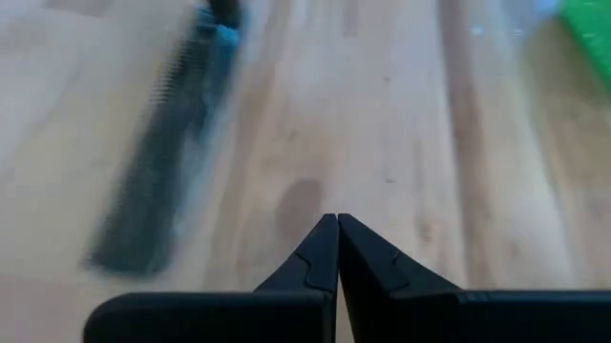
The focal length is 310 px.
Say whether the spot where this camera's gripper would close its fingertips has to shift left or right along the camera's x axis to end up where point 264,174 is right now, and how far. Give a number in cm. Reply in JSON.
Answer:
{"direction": "left", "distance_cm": 2.9}

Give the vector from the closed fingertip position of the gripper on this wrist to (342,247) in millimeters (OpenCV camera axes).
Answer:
(-2, 2, -24)

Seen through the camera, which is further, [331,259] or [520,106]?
[520,106]

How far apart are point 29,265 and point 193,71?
0.098m

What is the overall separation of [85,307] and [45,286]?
0.050 feet

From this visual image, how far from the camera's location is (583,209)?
129mm

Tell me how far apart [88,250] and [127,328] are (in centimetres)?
8.7

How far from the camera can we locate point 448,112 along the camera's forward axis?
14.9cm

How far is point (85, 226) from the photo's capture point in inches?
4.20

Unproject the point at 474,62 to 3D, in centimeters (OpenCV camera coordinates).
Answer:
(9.0, -6.1, 16.9)

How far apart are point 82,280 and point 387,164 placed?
117mm

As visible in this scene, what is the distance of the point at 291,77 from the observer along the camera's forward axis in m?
0.151

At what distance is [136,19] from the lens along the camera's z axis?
161mm

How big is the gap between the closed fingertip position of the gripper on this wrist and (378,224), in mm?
17

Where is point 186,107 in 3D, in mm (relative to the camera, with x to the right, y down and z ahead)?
(-55, -29, 136)

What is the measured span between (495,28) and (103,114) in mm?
218

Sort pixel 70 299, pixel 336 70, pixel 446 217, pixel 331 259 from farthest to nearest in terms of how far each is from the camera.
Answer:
pixel 336 70 → pixel 446 217 → pixel 70 299 → pixel 331 259

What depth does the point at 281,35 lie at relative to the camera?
0.165 m

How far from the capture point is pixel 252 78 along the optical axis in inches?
5.82

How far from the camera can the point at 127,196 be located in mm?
113

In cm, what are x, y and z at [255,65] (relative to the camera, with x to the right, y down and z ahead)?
(-2.7, -5.3, 15.2)

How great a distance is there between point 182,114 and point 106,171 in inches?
1.48

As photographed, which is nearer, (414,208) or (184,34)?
(414,208)

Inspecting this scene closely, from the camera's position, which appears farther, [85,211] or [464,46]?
[464,46]

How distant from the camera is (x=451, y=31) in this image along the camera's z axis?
0.180 meters

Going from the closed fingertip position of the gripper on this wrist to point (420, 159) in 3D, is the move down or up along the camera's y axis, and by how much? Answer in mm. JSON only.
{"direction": "up", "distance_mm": 24}

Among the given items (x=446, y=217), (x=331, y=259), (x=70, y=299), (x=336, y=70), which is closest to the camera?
(x=331, y=259)
